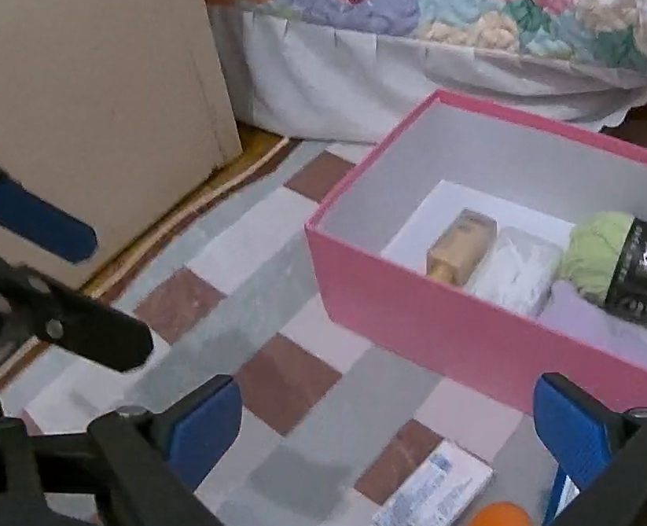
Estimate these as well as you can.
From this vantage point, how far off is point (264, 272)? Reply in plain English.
Point (264, 272) appears at a camera distance of 531 mm.
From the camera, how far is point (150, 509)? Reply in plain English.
The camera sees point (150, 509) at a depth of 67 mm.
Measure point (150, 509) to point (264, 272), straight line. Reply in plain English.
Point (150, 509) and point (264, 272) sit about 466 mm from each other.
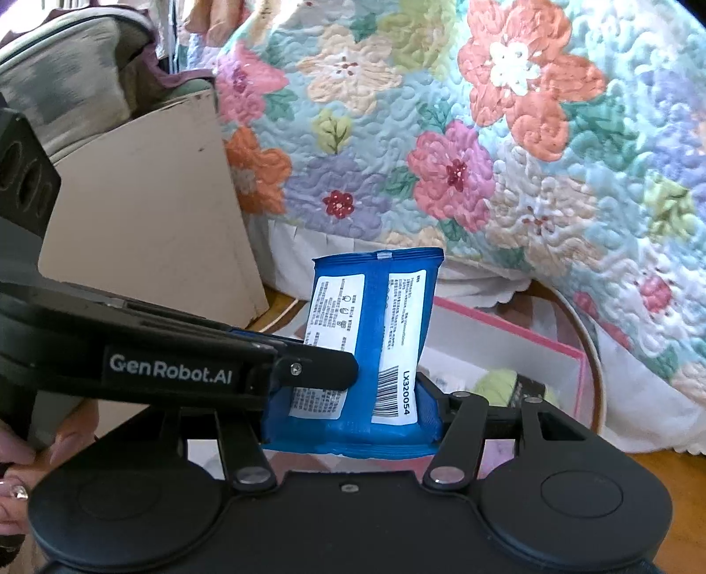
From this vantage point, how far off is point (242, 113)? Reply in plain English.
Point (242, 113) appears at a camera distance of 419 mm.
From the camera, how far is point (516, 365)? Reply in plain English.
The camera sees point (516, 365) at a depth of 409 mm.
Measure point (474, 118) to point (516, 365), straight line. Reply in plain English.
Point (474, 118) and point (516, 365) sit about 327 mm from each other.
